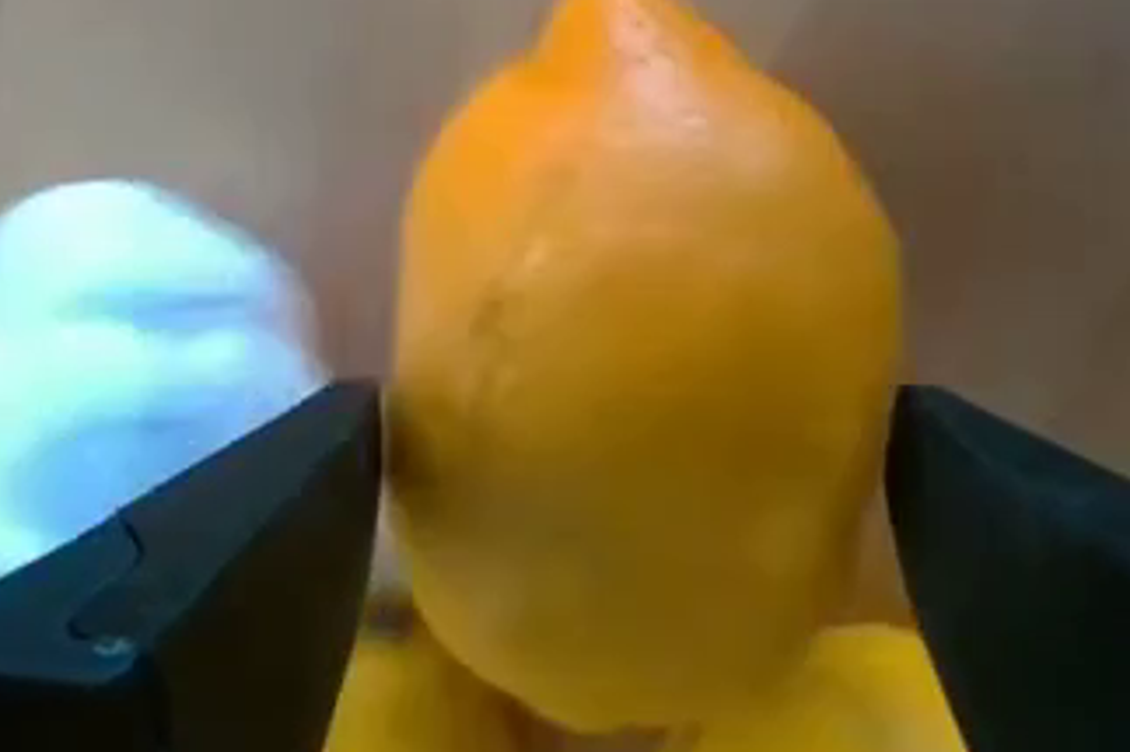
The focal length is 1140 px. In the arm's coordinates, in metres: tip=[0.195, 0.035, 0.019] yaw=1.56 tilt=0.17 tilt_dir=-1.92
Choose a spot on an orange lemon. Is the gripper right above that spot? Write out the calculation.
Orange lemon: pixel (627, 334)
Where the gripper would land: (639, 439)
Gap right in the image ≈ 0.000 m
Gap up in the image ≈ 0.015 m
Image right, in the arm's axes = (cos(yaw), sin(yaw)) = (cos(1.56), sin(1.56)) = (0.011, 1.000)
Image up, in the arm's axes = (-sin(yaw), cos(yaw)) = (-1.000, 0.011)
Move = gap right * image right + gap up * image up = 0.000 * (0.011, 1.000) + 0.015 * (-1.000, 0.011) = (-0.015, 0.000) m
New position = tip + move = (0.195, 0.035) + (-0.015, 0.000) = (0.180, 0.035) m
Length of the move = sqrt((-0.015)^2 + 0.000^2) = 0.015 m
Lined up (within 0.02 m)? 0.015 < 0.02, so yes
